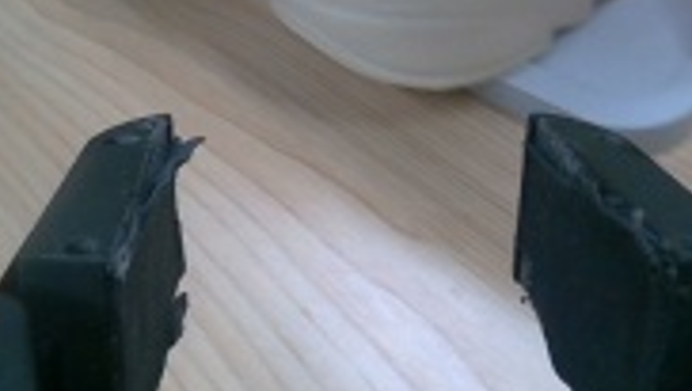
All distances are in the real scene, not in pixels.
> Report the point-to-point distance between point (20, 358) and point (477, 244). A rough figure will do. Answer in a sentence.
The estimated distance from point (477, 244) to point (20, 358) is 0.16 m.
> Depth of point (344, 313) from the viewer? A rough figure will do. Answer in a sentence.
Seen from the camera, point (344, 313) lies at a depth of 0.21 m.
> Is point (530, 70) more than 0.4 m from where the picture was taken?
no
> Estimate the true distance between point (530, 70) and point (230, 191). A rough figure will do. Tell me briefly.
Straight-line distance, point (530, 70) to point (230, 191): 0.09 m.
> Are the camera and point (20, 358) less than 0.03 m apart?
no
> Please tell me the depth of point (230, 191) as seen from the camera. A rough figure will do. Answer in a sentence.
From the viewpoint of this photo, point (230, 191) is 0.23 m away.
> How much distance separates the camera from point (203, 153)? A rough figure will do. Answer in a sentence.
The scene depth at point (203, 153) is 0.24 m.
